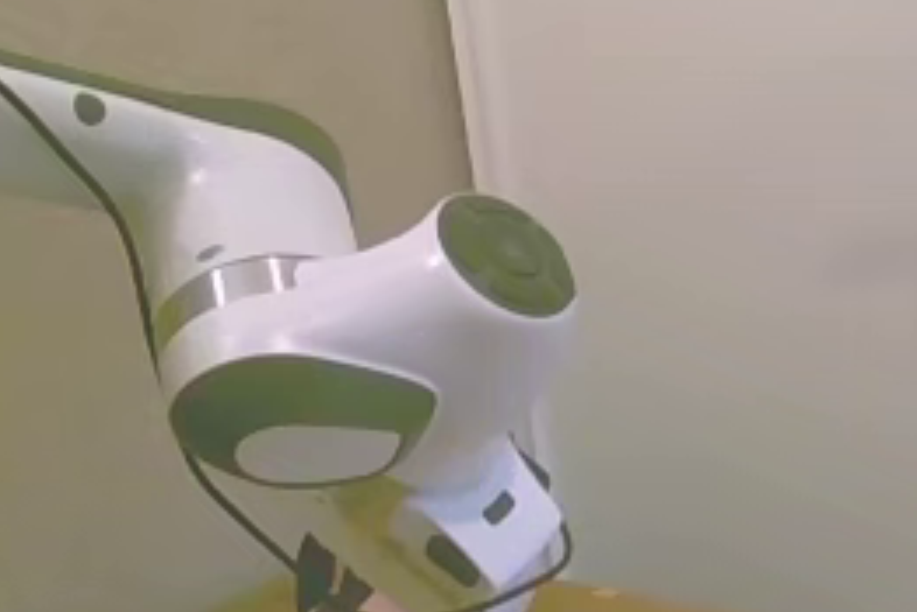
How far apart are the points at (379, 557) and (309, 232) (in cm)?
21.4
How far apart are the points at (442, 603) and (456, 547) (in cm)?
6.9
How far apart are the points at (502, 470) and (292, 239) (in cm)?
17.6
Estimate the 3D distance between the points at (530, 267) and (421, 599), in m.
0.231
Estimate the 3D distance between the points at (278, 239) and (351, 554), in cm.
22.7
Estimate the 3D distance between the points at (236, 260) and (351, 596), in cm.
27.4
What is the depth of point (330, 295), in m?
0.567
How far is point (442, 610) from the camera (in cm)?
73.2
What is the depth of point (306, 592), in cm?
81.1
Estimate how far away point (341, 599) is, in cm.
79.5
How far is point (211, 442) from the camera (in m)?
0.568
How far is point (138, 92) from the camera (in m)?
0.596
